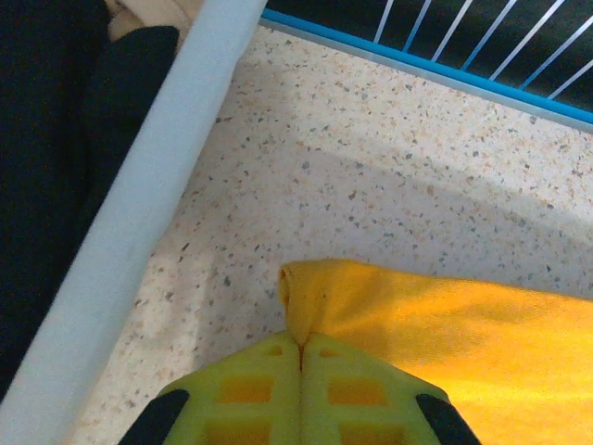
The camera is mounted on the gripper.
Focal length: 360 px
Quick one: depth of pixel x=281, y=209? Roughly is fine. Approximately 18 centimeters.
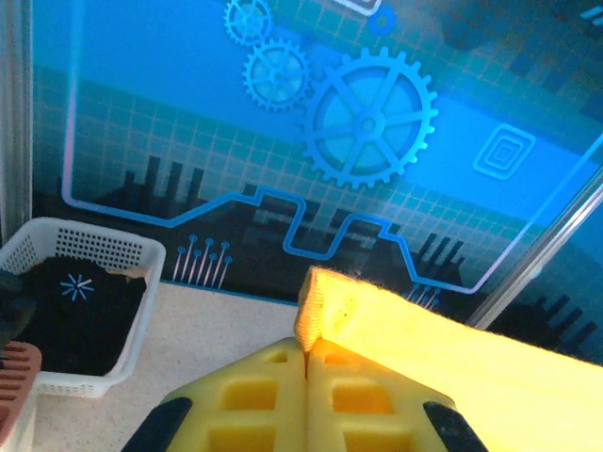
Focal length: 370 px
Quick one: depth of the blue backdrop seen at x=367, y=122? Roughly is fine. Approximately 73 centimeters.
